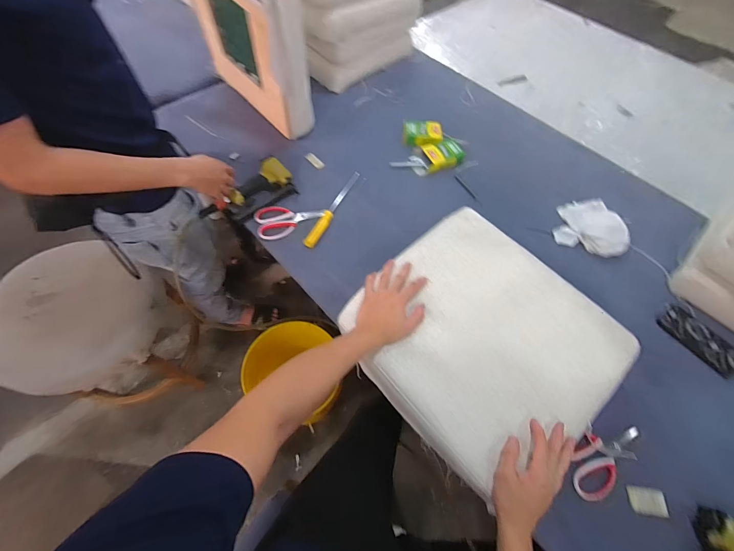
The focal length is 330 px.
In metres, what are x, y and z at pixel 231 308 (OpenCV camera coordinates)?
(-0.619, 0.149, 1.498)

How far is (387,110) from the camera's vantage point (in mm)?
1200

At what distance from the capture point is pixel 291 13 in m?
0.732

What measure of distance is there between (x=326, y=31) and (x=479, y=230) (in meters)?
0.778

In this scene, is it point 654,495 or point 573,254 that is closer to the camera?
point 654,495

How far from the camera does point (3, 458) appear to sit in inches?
51.74

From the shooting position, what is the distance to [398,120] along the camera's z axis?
3.822 feet

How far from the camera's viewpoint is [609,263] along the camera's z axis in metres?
0.867

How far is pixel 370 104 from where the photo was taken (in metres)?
1.190

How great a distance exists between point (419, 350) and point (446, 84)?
1084 millimetres

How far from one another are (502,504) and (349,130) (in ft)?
3.485

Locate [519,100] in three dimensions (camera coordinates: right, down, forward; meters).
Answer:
(0.738, -0.847, 1.589)

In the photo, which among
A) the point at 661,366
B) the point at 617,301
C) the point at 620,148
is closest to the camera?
the point at 661,366

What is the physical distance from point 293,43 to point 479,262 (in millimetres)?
670

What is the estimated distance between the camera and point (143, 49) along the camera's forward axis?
141.7 cm

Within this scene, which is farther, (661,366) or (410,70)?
(410,70)

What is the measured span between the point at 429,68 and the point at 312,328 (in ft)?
3.561

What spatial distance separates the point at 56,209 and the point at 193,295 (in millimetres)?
539

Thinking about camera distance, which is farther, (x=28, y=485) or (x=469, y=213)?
(x=28, y=485)

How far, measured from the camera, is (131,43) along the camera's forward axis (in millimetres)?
1408

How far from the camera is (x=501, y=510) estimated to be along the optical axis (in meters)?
0.497

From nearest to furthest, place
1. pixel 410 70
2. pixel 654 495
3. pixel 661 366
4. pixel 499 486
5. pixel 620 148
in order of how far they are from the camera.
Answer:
pixel 499 486
pixel 654 495
pixel 661 366
pixel 410 70
pixel 620 148

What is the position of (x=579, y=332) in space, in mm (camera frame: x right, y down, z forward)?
(426, 113, 656)
